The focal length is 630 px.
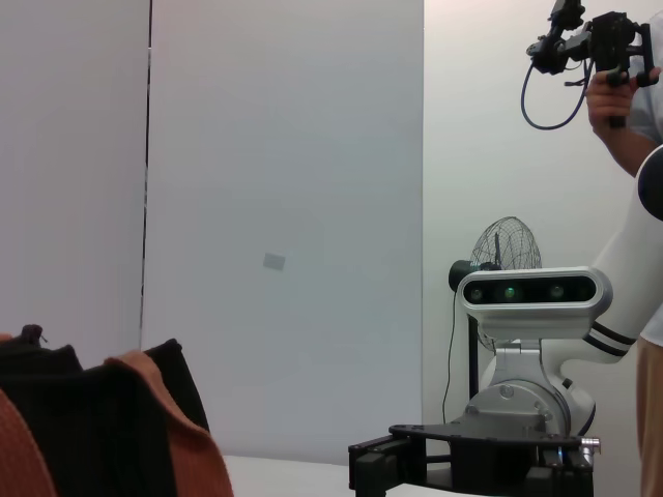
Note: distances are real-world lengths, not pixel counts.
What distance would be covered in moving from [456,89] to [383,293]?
1.37 meters

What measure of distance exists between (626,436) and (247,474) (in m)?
1.51

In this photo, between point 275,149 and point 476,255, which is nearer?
point 275,149

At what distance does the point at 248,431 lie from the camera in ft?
2.80

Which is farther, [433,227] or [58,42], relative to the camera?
[433,227]

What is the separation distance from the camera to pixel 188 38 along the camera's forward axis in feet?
2.92

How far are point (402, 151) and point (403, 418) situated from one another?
34.6 cm

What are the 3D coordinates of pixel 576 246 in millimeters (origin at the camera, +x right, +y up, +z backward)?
(763, 13, -1927)

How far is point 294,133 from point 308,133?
1.9 cm

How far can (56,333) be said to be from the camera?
2.470 feet

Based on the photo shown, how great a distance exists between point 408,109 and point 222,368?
429mm

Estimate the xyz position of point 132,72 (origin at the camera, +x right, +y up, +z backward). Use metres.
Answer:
(-0.262, 0.244, -0.868)

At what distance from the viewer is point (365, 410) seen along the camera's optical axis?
821 mm

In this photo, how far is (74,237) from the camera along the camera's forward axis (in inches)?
30.43

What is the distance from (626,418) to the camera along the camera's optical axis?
188.3 cm

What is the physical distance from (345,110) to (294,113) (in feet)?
0.23

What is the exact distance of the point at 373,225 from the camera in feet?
2.73

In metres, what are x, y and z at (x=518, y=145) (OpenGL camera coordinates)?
(0.602, 0.329, -1.972)

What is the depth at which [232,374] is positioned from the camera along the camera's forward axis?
0.86 m

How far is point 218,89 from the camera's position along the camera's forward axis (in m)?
0.88

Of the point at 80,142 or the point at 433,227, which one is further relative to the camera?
the point at 433,227
